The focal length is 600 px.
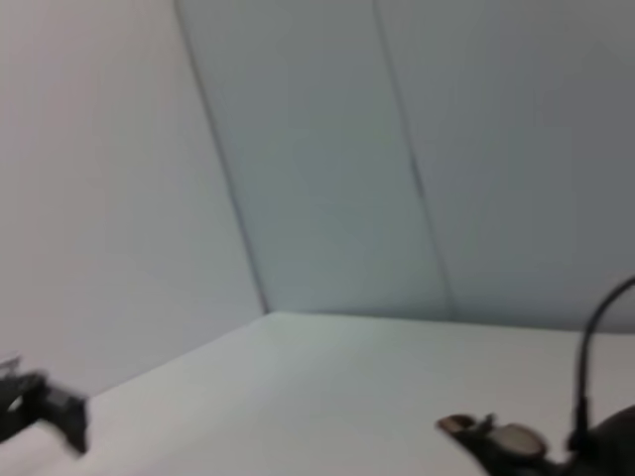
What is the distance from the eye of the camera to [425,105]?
26.34 inches

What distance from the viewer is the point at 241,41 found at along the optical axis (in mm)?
861

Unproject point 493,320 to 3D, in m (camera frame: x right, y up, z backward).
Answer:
(0.196, -0.094, -0.697)

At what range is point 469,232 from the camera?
0.68 m

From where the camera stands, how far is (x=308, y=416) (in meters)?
0.57

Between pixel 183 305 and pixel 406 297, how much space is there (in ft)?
1.18

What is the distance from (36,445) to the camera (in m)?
0.71

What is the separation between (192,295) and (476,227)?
0.48m

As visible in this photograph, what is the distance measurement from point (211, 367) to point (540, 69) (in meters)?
0.55

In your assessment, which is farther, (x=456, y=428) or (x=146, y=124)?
(x=146, y=124)

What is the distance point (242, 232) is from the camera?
1012 mm

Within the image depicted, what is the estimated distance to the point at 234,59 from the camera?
0.89 m

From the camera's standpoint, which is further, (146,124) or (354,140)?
(146,124)

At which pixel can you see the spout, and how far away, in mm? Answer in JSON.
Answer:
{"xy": [496, 436], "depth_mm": 281}

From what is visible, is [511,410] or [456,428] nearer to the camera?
[456,428]

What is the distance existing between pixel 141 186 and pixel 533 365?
0.62 m

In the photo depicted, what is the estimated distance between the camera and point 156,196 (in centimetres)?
92.1

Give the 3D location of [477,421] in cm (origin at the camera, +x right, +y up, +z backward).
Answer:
(7.4, -8.8, -29.2)
